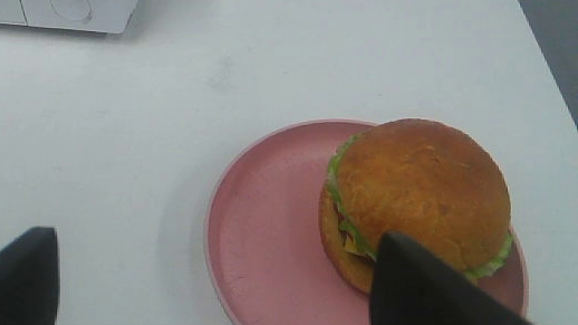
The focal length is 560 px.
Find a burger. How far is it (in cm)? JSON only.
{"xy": [413, 178], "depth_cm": 31.4}
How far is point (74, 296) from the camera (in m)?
0.37
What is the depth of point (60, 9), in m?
0.50
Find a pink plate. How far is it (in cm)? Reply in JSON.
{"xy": [283, 296], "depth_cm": 37.1}
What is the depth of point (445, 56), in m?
0.54
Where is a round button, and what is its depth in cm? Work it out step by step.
Location: (70, 5)
Edge pixels: (51, 5), (89, 5)
Apparent size = 89 − 51 = 38 px
True size ≈ 3.5 cm
Depth = focal length × true size / apparent size = 560 × 3.5 / 38 = 51.6 cm
